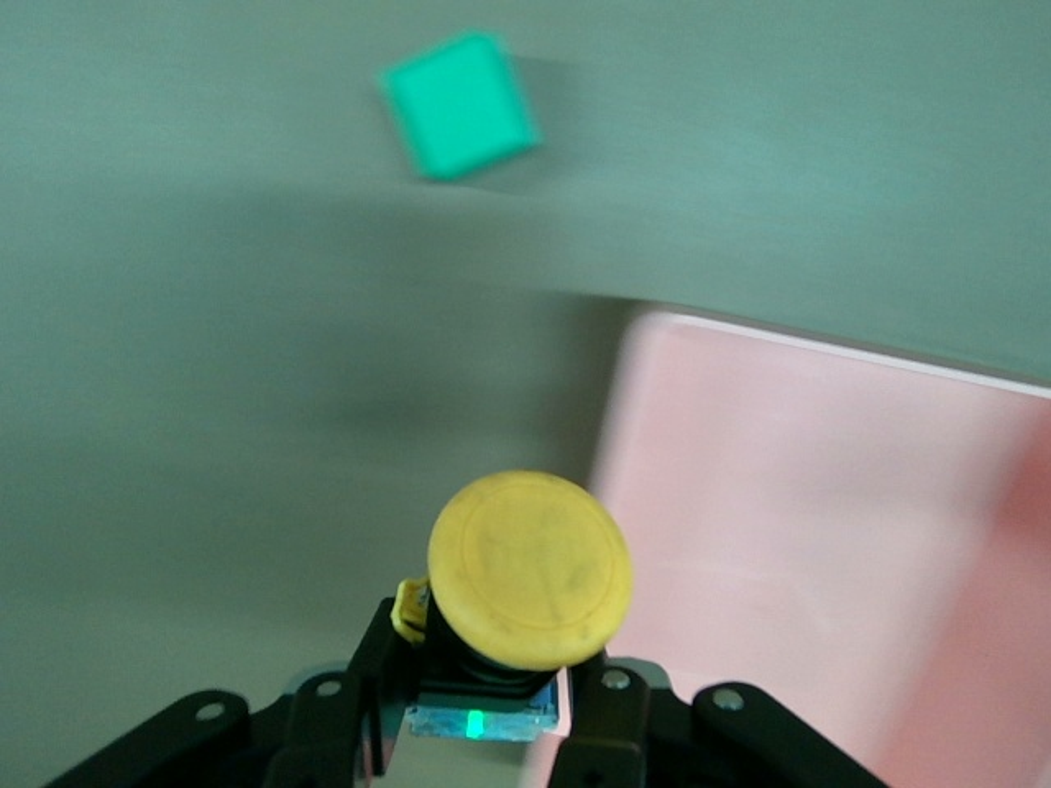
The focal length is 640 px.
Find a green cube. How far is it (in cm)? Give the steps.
Location: (457, 102)
Endpoints: (401, 130), (515, 84)
Span in the image = √((515 - 401)² + (130 - 84)²) = 123 px
Actual span ≈ 5.3 cm
Depth = focal length · actual span / span in the image = 640 · 5.3 / 123 = 27.6 cm
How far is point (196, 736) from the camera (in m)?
0.101
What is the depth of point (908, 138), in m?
0.307
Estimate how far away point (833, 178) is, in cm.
31.4
